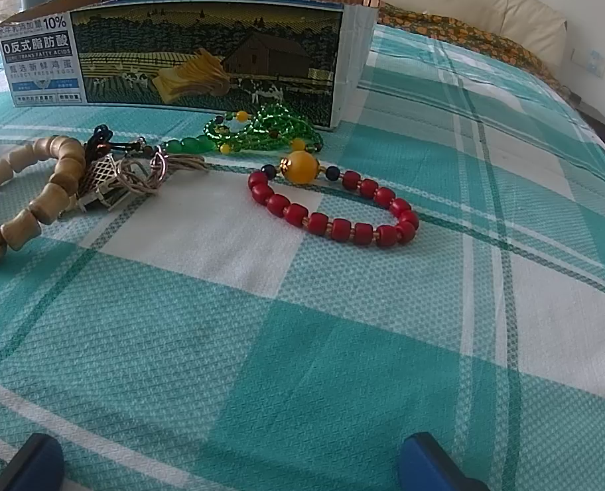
**How distant is the green beads at pixel <262, 128> from the box at pixel <184, 50>?
(A) 194 millimeters
(B) 50 millimeters
(C) 79 millimeters
(D) 124 millimeters**
(C)

**From where this photo was taken, how far away is the box at pixel <184, 50>?
(A) 235 millimeters
(B) 127 millimeters
(C) 434 millimeters
(D) 803 millimeters**
(A)

**What depth does the camera see the spot at pixel <504, 423> at?
(A) 72 millimeters
(B) 198 millimeters
(C) 119 millimeters**
(C)

**Verify: the green beads at pixel <262, 128> has smaller depth from the camera than the spot at pixel <123, 425>.
(A) Yes
(B) No**
(B)

**Which lies at the greater depth: the spot at pixel <537, 382> or the spot at pixel <540, 125>?
(A) the spot at pixel <537, 382>
(B) the spot at pixel <540, 125>**
(B)

